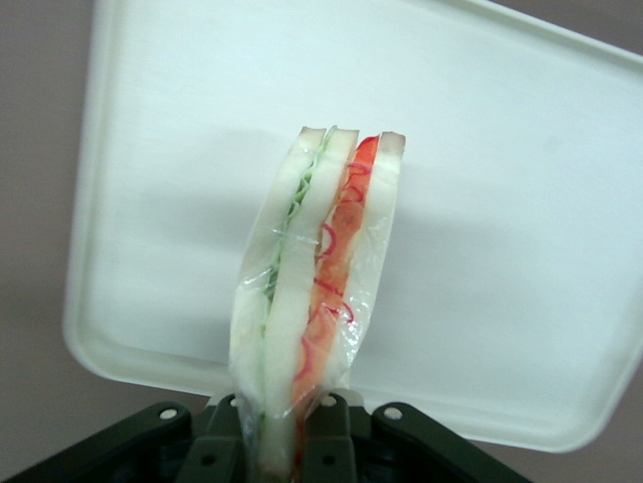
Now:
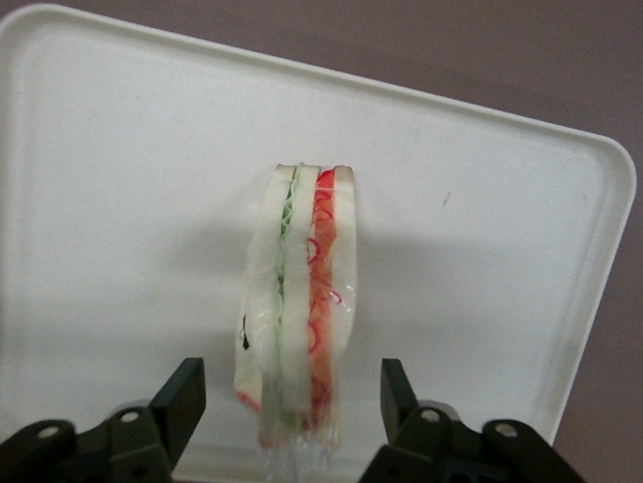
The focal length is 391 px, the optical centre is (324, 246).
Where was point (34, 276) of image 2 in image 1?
[135, 191]
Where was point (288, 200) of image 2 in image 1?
moved
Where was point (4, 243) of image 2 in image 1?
[108, 154]
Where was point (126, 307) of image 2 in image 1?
[222, 231]
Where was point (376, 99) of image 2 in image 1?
[499, 32]
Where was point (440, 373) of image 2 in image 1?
[517, 323]
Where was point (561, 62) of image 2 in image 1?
out of view
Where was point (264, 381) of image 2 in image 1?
moved
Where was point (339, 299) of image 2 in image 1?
moved
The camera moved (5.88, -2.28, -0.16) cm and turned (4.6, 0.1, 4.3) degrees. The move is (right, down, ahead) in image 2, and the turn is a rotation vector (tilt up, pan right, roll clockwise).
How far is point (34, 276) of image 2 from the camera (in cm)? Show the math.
Same point in image 1: (135, 191)
Lens distortion: small
With the camera's turn undone = (135, 191) rotated by (-4.6, -0.1, -4.3) degrees = (133, 237)
Parallax in x = 133 - 34 = 99 px
Pixels from centre = 133 - 324 = -191 px
Depth = (focal length * move right - pixels from centre * move ahead) / parallax = (391 * 5.88 - (-191) * (-0.16)) / 99 = (2299.08 - 30.56) / 99 = 2268.52 / 99 = 22.9 cm
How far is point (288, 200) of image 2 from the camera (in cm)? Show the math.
Same point in image 1: it moved, so can't triangulate
Depth: about 19.7 cm
